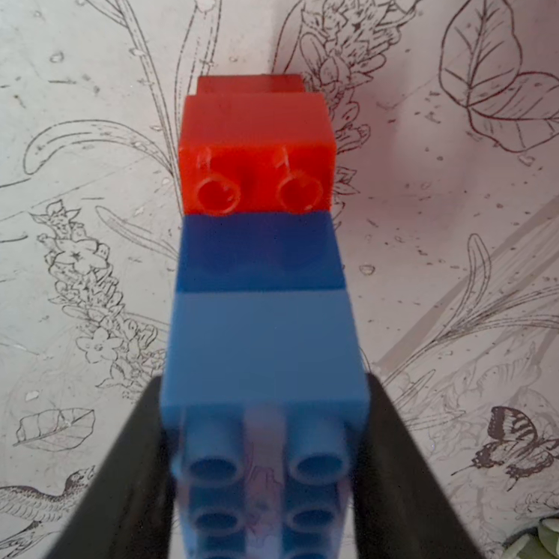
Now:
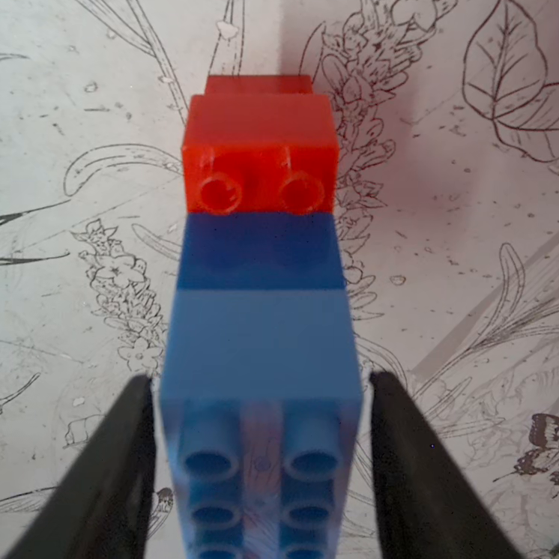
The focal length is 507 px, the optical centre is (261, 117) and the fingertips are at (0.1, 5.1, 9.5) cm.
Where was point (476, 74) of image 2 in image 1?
[453, 60]
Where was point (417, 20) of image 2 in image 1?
[398, 1]
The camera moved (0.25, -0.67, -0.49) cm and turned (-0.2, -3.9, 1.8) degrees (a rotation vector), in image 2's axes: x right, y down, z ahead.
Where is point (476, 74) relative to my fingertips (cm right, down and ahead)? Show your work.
In image 1: (453, 60)
Lens distortion: small
Without the rotation = (453, 60) rotated by (0.2, 3.9, -1.8) degrees = (492, 50)
Disparity in y = 50 - 74 = -24 px
Pixels from centre = 50 - 117 = -67 px
Depth = (focal length × move down - pixels from centre × move ahead) / disparity = (507 × (-0.67) - (-67) × (-0.49)) / (-24) = (-339.69 - 32.83) / (-24) = -372.52 / (-24) = 15.5 cm
Right of the camera = (x - centre x) × depth / focal length = (476 - 261) × 15.5 / 507 = 6.6 cm
Down from the camera = (y - centre y) × depth / focal length = (74 - 117) × 15.5 / 507 = -1.3 cm
Offset = (right, down, depth) - fingertips = (6.6, -1.3, 15.5) - (0.1, 5.1, 9.5) = (6.5, -6.4, 6.0) cm
Would the fingertips close on that exact spot? no
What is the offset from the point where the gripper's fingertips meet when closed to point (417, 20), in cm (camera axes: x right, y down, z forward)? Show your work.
In image 1: (398, 1)
Lens distortion: small
Without the rotation = (398, 1) rotated by (0.2, 3.9, -1.8) degrees = (432, -8)
Disparity in y = -8 - 20 = -28 px
Pixels from centre = -8 - 117 = -125 px
Depth = (focal length × move down - pixels from centre × move ahead) / disparity = (507 × (-0.67) - (-125) × (-0.49)) / (-28) = (-339.69 - 61.25) / (-28) = -400.94 / (-28) = 14.3 cm
Right of the camera = (x - centre x) × depth / focal length = (417 - 261) × 14.3 / 507 = 4.4 cm
Down from the camera = (y - centre y) × depth / focal length = (20 - 117) × 14.3 / 507 = -2.7 cm
Offset = (right, down, depth) - fingertips = (4.4, -2.7, 14.3) - (0.1, 5.1, 9.5) = (4.3, -7.8, 4.8) cm
Would the fingertips close on that exact spot? no
